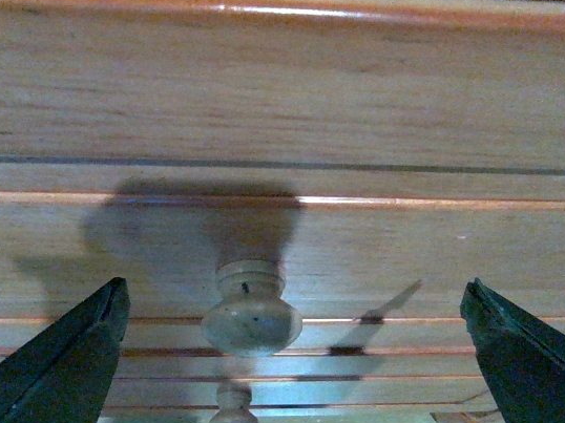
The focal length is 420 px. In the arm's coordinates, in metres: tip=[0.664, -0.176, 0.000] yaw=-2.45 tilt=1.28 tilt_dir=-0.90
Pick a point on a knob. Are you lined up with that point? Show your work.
Knob: at (249, 316)
Where the gripper would land if it went straight down: (293, 296)
Gap right in the image ≈ -0.011 m
Gap up in the image ≈ -0.009 m
Image right, in the arm's axes = (cos(yaw), sin(yaw)) = (cos(-2.45), sin(-2.45)) = (-0.770, -0.638)
Image up, in the arm's axes = (-sin(yaw), cos(yaw)) = (0.638, -0.770)
Move = gap right · image right + gap up · image up = -0.011 · (-0.770, -0.638) + (-0.009) · (0.638, -0.770) = (0.003, 0.014) m
Target = tip + move = (0.664, -0.176) + (0.003, 0.014) = (0.667, -0.162) m
Length of the move = √(0.003² + 0.014²) = 0.014 m
Lined up (within 0.02 m)? 0.014 < 0.02, so yes
